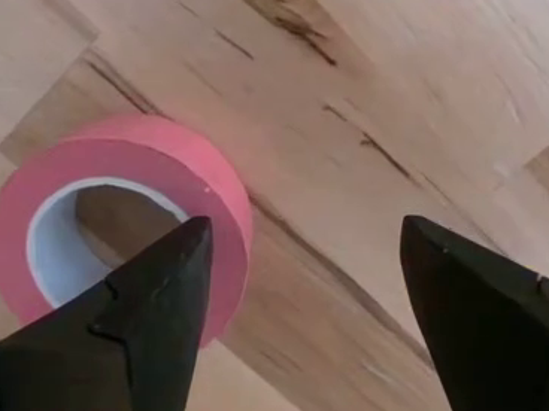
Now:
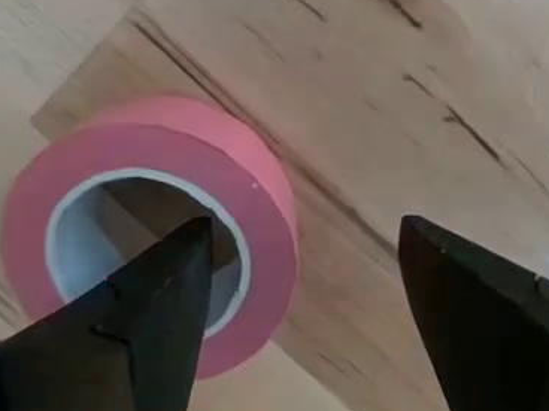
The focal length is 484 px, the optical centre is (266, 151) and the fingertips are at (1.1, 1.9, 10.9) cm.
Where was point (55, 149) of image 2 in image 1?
[31, 164]
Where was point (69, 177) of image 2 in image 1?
[45, 187]
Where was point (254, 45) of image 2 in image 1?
[193, 81]
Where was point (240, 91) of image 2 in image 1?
[185, 120]
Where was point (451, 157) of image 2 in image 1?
[368, 175]
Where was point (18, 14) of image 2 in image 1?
out of view
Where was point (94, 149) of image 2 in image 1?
[66, 162]
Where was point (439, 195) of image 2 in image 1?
[359, 209]
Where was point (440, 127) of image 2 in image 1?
[358, 150]
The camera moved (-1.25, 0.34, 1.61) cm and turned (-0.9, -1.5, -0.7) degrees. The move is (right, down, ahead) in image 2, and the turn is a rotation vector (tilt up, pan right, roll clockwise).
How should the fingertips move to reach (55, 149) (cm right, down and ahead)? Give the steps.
Match in image 1: (31, 164)
Lens distortion: too large to triangulate
Depth: about 9.9 cm
Right of the camera = (x - centre x) * depth / focal length = (55 - 266) * 9.9 / 484 = -4.3 cm
Down from the camera = (y - centre y) * depth / focal length = (149 - 151) * 9.9 / 484 = 0.0 cm
Offset = (right, down, depth) - fingertips = (-4.3, 0.0, 9.9) - (1.1, 1.9, 10.9) = (-5.4, -1.9, -1.0) cm
If I closed now, would that point be between the fingertips? no
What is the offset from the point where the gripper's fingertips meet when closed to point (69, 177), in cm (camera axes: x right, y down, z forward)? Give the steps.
Match in image 1: (45, 187)
Lens distortion: small
Corrected for the turn = (45, 187) rotated by (0.9, 1.5, 0.7) degrees = (60, 176)
Shift in x = 60 - 69 = -9 px, too small to triangulate
Depth: about 10.0 cm
Right of the camera = (x - centre x) * depth / focal length = (69 - 266) * 10.0 / 484 = -4.1 cm
Down from the camera = (y - centre y) * depth / focal length = (177 - 151) * 10.0 / 484 = 0.5 cm
Offset = (right, down, depth) - fingertips = (-4.1, 0.5, 10.0) - (1.1, 1.9, 10.9) = (-5.2, -1.4, -0.9) cm
If I closed now, would that point be between the fingertips? no
